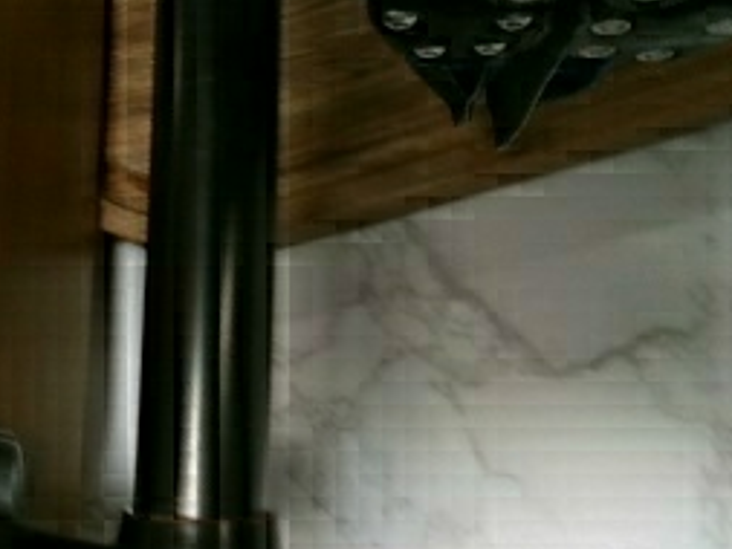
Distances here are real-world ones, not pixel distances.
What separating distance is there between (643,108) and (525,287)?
0.049 m

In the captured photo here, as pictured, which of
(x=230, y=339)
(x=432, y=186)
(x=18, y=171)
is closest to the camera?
(x=230, y=339)

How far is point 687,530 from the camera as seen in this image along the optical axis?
0.666 ft

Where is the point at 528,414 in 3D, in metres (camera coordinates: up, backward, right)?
(-0.033, -0.213, 0.038)

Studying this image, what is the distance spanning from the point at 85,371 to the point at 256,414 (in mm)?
83

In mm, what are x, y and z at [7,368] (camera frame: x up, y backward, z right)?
(-19, -177, -73)

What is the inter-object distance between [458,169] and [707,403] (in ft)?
0.252

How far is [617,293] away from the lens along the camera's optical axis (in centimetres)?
21.3

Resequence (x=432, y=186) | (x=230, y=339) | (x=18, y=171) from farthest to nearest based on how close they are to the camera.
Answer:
(x=432, y=186) > (x=18, y=171) > (x=230, y=339)

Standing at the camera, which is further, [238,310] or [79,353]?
[79,353]

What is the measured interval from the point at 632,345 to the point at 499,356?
0.030 m

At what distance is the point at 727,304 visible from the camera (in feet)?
0.683

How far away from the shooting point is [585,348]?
21.3 cm

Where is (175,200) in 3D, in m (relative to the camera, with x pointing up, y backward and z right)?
(0.012, -0.146, -0.031)

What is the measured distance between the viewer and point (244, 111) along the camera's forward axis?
0.148 meters

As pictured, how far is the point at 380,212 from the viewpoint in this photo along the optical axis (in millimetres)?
216

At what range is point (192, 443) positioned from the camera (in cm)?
13.8

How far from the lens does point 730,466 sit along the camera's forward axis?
0.667ft

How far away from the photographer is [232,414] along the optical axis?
0.462ft

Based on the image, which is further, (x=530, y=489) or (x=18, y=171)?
(x=530, y=489)

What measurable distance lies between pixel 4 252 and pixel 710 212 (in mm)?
157

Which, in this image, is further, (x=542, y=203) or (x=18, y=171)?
(x=542, y=203)
